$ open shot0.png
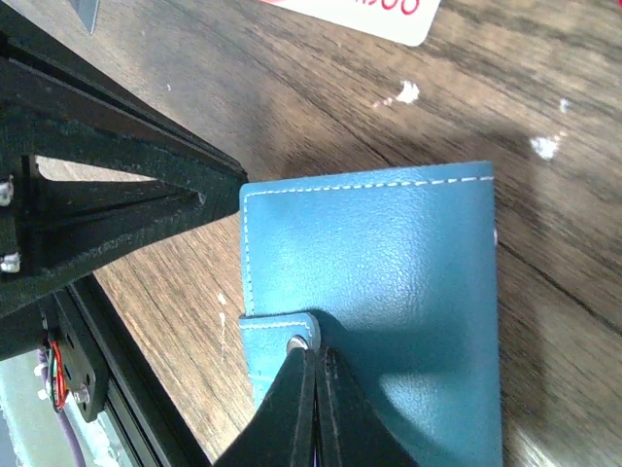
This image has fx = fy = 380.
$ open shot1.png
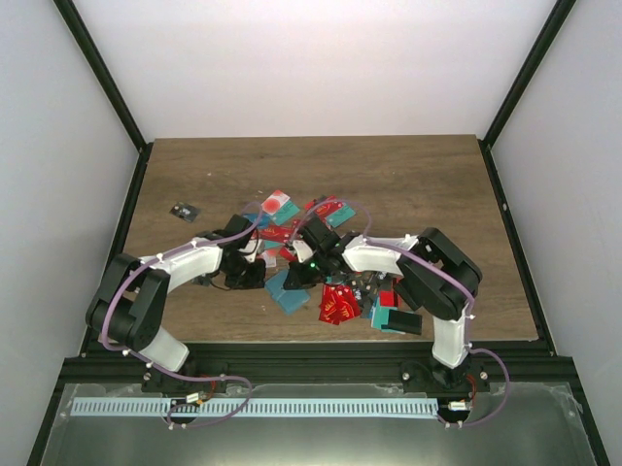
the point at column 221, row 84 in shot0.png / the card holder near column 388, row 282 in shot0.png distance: 0.099 m.
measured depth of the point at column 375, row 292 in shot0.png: 0.083 m.
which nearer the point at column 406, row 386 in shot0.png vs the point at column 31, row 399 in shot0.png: The point at column 406, row 386 in shot0.png.
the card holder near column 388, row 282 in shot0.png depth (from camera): 0.081 m.
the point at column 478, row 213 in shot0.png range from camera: 0.072 m.
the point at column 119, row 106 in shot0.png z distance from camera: 0.097 m.
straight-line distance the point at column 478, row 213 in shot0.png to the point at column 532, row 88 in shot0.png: 0.028 m.
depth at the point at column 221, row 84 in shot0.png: 0.137 m.
